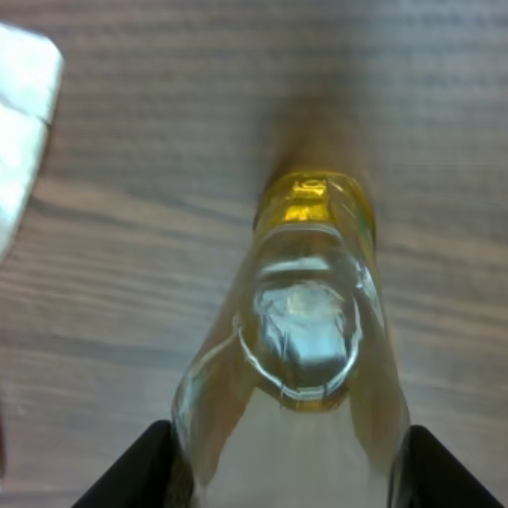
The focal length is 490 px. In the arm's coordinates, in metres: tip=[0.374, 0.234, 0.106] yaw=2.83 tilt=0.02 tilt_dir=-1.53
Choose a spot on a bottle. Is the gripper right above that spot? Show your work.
Bottle: pixel (291, 418)
Spot straight below the gripper: (304, 449)
Error right in the picture ≈ -0.002 m
Error up in the picture ≈ 0.012 m
Picture right, in the arm's axes = (cos(yaw), sin(yaw)) = (cos(2.83), sin(2.83)) = (-0.952, 0.307)
Picture up, in the arm's axes = (-sin(yaw), cos(yaw)) = (-0.307, -0.952)
Move = error right * picture right + error up * picture up = -0.002 * (-0.952, 0.307) + 0.012 * (-0.307, -0.952) = (-0.002, -0.012) m
Target = tip + move = (0.374, 0.234) + (-0.002, -0.012) = (0.372, 0.222) m
Length of the move = sqrt((-0.002)^2 + (-0.012)^2) = 0.012 m
Lined up (within 0.02 m)? 0.012 < 0.02, so yes
